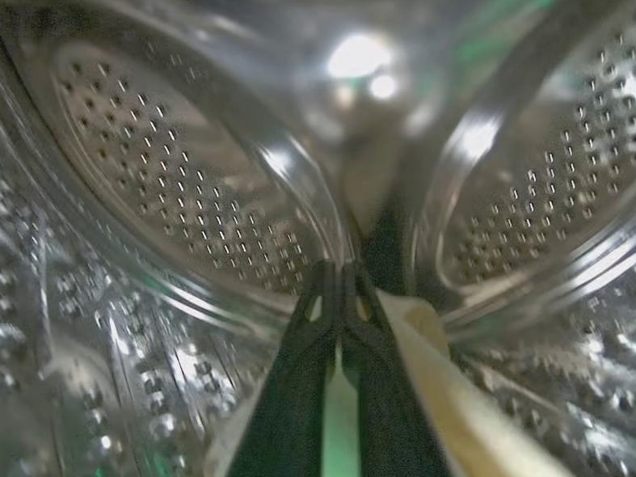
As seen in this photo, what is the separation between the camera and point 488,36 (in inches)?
8.72

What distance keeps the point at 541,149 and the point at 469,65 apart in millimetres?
77

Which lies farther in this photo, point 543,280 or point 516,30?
point 543,280

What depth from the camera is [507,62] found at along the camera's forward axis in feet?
0.74

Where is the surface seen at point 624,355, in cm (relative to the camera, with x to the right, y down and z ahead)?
(18.8, 7.2, 23.3)

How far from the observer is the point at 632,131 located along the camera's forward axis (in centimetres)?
23.0

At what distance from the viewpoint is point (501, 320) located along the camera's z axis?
0.30m

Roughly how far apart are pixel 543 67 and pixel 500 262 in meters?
0.14

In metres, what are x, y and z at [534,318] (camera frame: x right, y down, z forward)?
(0.158, 0.059, 0.285)

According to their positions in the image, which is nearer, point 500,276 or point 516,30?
point 516,30

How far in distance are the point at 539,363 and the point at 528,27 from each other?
217mm

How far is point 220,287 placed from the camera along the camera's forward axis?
11.89 inches

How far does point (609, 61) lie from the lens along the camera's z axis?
0.22m

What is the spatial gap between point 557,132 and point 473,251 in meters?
0.10

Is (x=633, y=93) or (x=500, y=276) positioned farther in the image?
(x=500, y=276)

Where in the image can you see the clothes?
[471,435]

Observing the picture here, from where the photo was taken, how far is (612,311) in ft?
0.82

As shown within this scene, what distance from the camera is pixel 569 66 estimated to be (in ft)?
0.74
